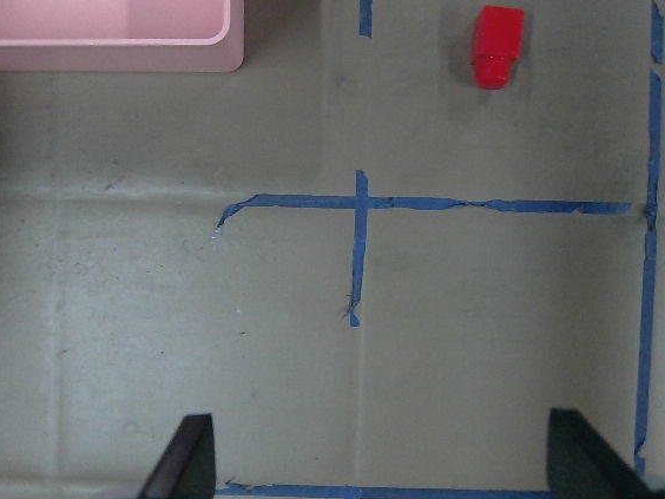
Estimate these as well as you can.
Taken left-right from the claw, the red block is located 109 mm right.
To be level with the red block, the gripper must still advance 275 mm.
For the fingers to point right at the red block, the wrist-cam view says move up.
